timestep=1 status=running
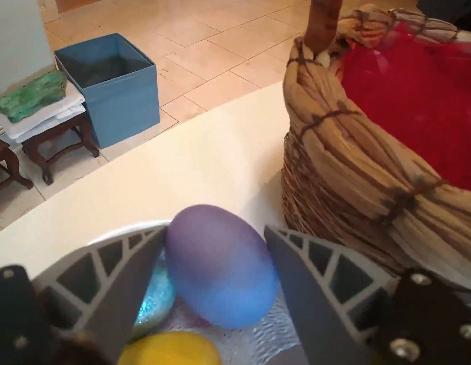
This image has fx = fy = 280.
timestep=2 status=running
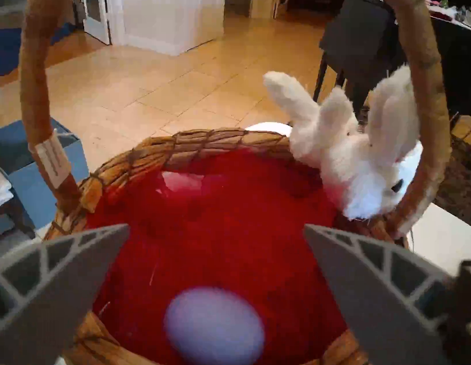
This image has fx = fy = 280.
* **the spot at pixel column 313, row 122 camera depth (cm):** 20.9
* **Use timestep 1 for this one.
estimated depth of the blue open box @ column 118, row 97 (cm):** 106.6
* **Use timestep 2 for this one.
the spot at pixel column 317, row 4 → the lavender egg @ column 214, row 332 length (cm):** 585.8
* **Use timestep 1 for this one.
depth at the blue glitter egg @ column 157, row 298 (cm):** 11.6
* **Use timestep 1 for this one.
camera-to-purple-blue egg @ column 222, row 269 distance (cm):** 10.7
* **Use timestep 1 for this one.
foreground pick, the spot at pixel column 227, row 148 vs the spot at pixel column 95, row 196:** spot at pixel column 95, row 196
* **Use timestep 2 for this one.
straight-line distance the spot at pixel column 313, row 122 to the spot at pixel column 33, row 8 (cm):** 18.5
